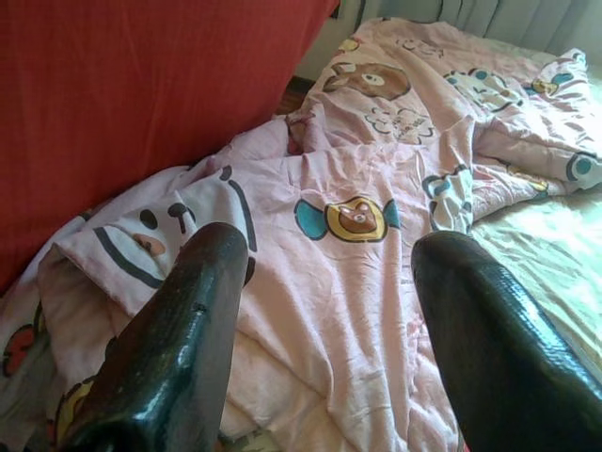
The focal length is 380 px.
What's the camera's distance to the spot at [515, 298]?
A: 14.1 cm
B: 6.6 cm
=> B
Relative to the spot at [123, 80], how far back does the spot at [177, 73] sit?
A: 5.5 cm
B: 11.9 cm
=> A
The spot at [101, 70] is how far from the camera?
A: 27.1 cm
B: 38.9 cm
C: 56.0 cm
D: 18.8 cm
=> A
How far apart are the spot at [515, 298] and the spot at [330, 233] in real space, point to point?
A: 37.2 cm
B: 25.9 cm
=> A
